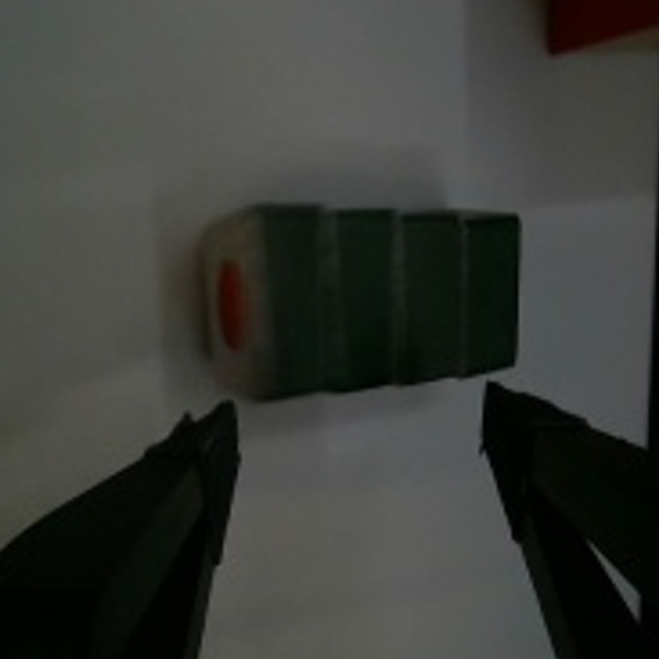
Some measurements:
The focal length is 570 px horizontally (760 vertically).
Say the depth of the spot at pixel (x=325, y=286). 0.159 metres
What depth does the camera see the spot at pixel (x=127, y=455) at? 0.181 metres
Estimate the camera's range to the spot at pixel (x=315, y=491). 0.205 metres
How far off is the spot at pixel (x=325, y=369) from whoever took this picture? 0.161 metres
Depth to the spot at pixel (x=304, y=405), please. 0.200 metres
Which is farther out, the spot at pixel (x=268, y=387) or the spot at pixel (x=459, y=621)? The spot at pixel (x=459, y=621)
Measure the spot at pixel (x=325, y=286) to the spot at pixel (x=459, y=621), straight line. 0.140 metres
